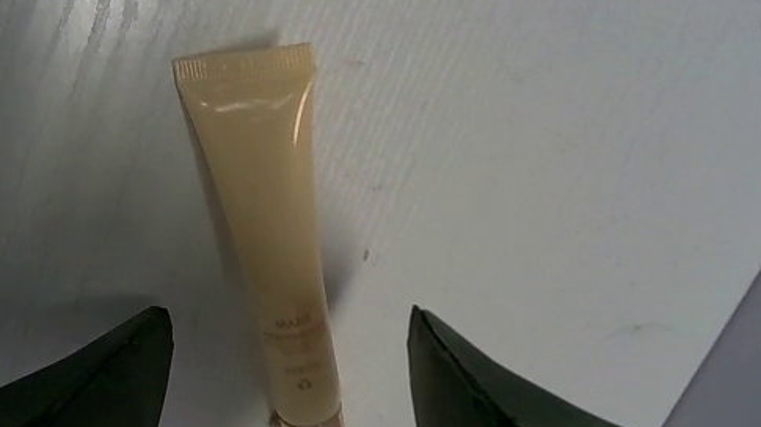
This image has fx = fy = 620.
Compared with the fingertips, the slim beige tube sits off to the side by 4 mm left.
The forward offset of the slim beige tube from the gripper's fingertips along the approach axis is 9 mm.
